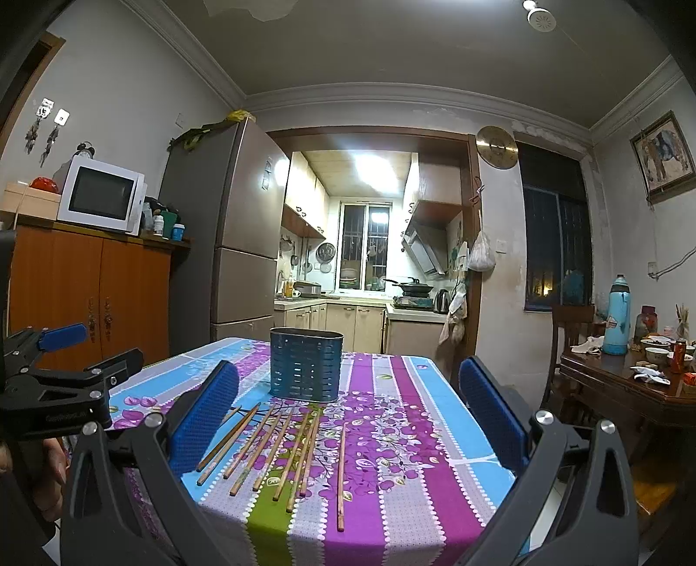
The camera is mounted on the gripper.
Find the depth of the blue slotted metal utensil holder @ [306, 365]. 50.0 centimetres
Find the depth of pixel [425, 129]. 160.6 centimetres
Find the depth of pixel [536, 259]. 156.5 centimetres
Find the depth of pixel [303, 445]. 33.9 centimetres
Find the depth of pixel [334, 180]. 324.6 centimetres
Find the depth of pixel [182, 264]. 113.4 centimetres
